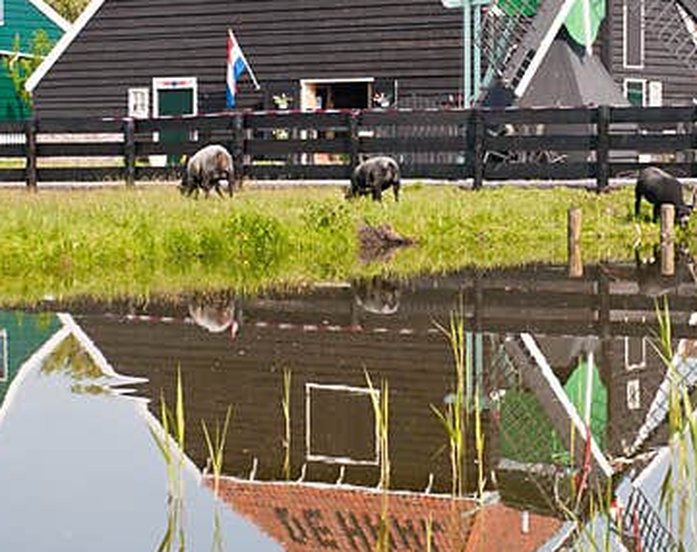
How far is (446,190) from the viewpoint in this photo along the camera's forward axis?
25040 millimetres

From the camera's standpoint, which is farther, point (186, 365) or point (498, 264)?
point (498, 264)

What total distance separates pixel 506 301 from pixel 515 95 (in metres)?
15.6

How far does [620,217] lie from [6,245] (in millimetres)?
8054

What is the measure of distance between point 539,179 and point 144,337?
14.2m

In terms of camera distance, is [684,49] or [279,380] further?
[684,49]

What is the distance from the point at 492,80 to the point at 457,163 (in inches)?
165

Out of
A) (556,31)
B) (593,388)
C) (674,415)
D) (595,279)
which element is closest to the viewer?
(674,415)

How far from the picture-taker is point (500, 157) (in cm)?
2793

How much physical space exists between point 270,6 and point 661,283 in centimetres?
1711

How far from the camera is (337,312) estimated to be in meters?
14.0

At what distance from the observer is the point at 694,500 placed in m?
6.43

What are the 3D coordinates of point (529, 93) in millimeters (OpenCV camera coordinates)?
(3097, -3114, 31116)

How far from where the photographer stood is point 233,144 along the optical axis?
26.3 metres

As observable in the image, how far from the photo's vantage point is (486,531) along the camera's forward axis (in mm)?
6675

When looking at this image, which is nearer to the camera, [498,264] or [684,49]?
[498,264]

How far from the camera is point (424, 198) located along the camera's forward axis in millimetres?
23410

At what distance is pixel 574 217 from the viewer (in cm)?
1869

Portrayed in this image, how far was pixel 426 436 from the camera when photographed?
8713mm

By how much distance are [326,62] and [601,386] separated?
22.2 m

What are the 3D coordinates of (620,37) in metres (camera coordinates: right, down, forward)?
(5.12, -4.48, 34.17)

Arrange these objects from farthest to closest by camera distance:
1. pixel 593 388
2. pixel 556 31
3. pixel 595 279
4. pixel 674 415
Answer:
pixel 556 31, pixel 595 279, pixel 593 388, pixel 674 415

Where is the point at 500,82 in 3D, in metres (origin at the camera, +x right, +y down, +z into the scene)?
(2.52, -3.21, 30.13)
